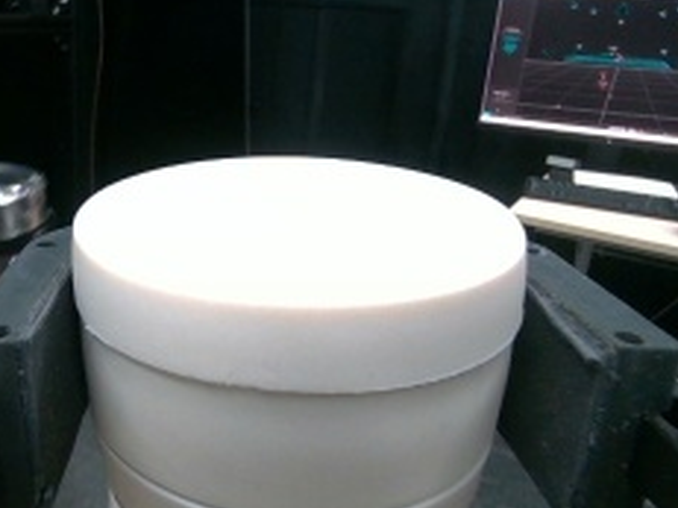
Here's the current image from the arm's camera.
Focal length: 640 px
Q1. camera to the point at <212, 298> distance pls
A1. About 0.06 m

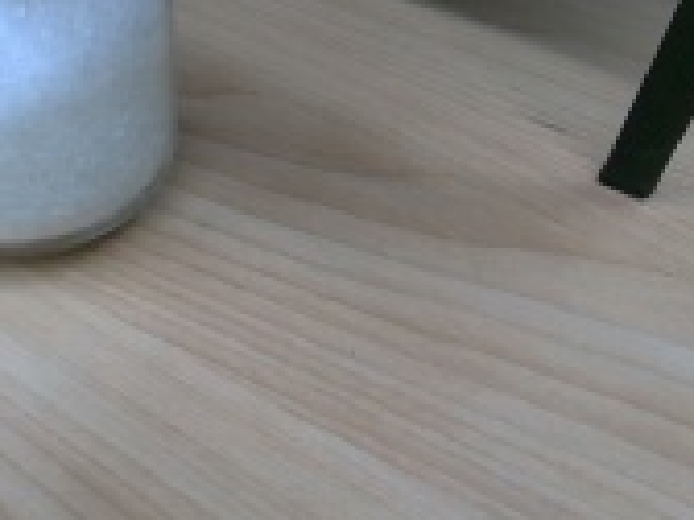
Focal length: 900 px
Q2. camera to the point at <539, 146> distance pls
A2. About 0.20 m

